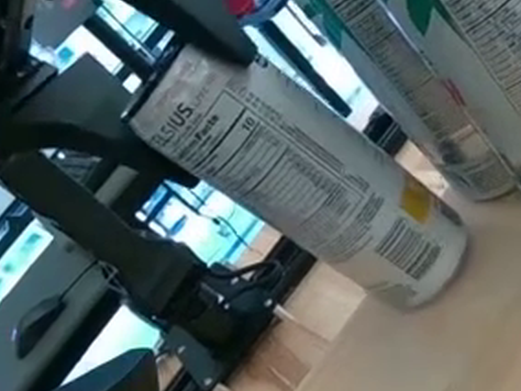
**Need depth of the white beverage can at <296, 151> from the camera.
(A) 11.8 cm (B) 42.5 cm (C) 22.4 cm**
(C)

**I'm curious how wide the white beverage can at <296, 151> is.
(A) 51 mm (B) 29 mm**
(A)

